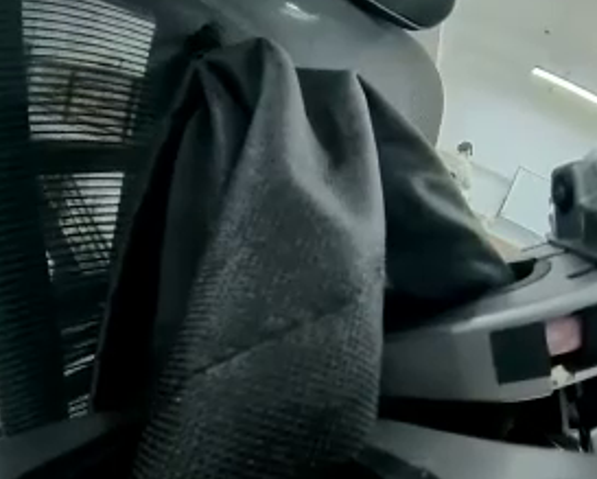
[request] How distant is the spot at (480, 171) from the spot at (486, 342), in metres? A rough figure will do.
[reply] Close to 5.66 m.
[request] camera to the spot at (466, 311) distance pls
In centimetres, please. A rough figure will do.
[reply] About 11 cm from the camera.
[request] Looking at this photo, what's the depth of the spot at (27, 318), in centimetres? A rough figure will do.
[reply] Roughly 12 cm from the viewpoint.
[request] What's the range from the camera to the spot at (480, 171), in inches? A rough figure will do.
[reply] 195 in from the camera.
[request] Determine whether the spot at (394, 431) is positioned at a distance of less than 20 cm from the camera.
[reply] yes
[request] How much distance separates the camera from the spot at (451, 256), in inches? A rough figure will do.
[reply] Approximately 6 in.
